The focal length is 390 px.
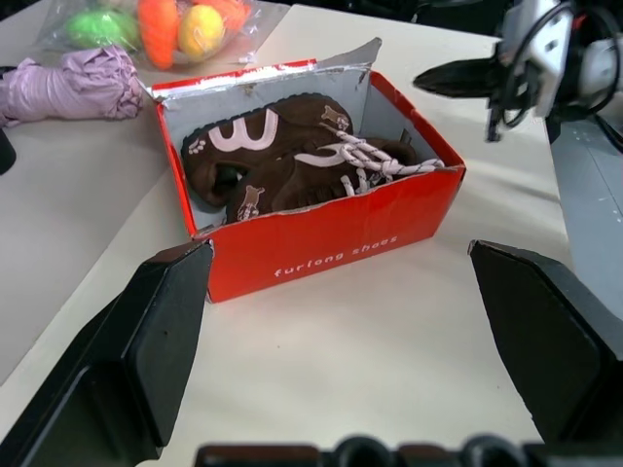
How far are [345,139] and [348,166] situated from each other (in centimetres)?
2.5

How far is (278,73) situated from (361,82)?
0.074 metres

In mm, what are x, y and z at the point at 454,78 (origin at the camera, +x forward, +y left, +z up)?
(298, -109, 122)

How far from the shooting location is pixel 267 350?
0.252m

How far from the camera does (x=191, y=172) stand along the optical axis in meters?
0.277

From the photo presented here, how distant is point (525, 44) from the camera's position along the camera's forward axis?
236 millimetres

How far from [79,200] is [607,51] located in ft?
1.339

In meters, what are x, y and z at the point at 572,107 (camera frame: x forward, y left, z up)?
(0.277, -0.188, 0.093)

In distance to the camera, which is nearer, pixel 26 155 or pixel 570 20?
pixel 570 20

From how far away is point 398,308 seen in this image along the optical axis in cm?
27.6

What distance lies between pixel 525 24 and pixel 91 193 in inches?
13.72

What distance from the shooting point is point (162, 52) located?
41.1 cm

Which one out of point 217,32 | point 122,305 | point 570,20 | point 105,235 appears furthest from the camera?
point 217,32

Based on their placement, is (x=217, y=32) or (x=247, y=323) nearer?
(x=247, y=323)

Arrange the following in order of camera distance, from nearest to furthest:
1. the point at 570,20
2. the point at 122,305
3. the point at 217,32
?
the point at 122,305, the point at 570,20, the point at 217,32

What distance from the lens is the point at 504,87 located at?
261mm

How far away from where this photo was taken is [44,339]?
0.820 ft

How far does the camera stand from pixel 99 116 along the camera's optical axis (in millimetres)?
354

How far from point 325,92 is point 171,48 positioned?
200 mm

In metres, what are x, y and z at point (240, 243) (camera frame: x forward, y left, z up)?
(0.229, 0.043, -0.005)

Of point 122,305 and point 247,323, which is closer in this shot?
point 122,305

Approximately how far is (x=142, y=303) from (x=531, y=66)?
275 mm

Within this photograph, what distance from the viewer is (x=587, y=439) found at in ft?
0.208
